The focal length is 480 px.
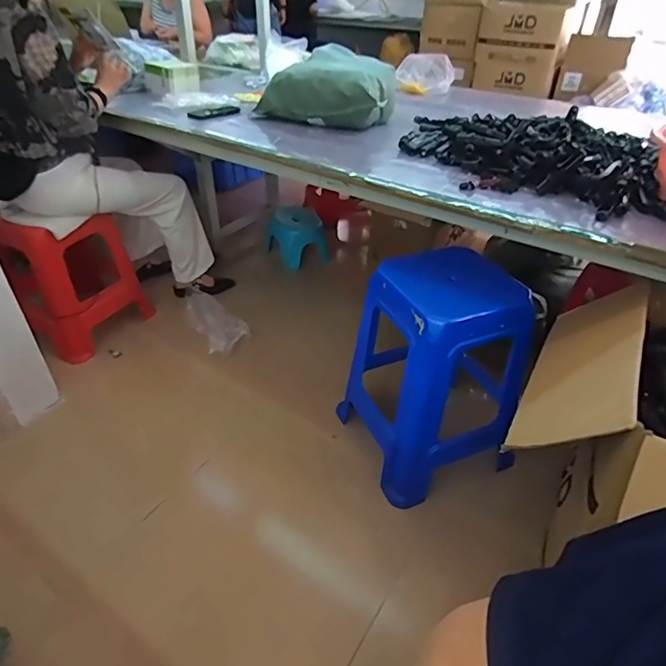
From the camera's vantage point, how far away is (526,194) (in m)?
1.054

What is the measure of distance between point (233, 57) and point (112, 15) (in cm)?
47.9

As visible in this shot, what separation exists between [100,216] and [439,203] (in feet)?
3.473

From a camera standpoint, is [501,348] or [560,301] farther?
[560,301]

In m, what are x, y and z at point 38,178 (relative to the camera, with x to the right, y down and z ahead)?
(-0.813, -0.426, 1.324)

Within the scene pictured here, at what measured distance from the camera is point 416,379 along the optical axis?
1095 millimetres

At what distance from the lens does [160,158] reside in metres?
1.844

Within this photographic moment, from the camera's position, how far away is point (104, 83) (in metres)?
1.378

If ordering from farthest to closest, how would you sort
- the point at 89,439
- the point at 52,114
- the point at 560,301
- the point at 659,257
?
the point at 560,301, the point at 89,439, the point at 52,114, the point at 659,257

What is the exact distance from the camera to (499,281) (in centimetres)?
112.8

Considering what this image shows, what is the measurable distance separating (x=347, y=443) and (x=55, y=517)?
773mm

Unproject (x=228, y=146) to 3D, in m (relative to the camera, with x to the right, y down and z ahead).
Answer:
(-0.287, -0.512, 1.318)

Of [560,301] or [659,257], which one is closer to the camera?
[659,257]

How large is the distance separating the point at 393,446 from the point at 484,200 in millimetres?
610

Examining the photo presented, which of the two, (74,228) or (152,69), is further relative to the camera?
(152,69)

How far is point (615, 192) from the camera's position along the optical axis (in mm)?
985

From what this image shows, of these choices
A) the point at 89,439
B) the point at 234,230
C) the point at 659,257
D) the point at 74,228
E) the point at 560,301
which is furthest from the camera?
the point at 234,230

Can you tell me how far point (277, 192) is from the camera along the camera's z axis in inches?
94.30

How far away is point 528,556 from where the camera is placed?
1.248 metres

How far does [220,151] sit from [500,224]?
82.4 cm

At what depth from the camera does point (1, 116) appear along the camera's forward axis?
119.0 centimetres

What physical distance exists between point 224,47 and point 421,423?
180.5cm

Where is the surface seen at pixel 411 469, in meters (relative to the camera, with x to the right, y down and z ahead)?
(0.196, 0.341, 1.199)
